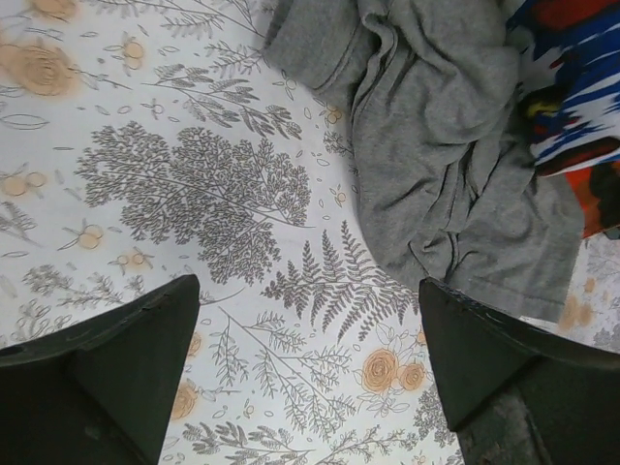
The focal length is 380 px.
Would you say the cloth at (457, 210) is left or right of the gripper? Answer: right
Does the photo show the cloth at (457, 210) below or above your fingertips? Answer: above
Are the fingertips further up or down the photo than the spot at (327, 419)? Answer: up
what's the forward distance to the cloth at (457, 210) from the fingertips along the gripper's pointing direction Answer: 5.9 in
